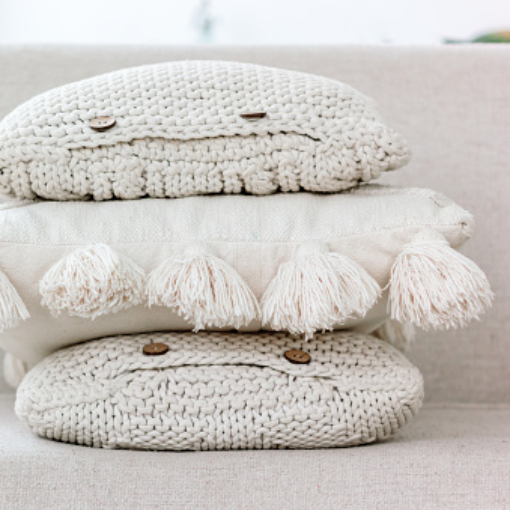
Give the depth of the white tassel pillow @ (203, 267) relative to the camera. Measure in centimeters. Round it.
103

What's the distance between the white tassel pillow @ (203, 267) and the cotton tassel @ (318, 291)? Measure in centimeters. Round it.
10

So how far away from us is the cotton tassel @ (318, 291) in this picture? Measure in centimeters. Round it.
101

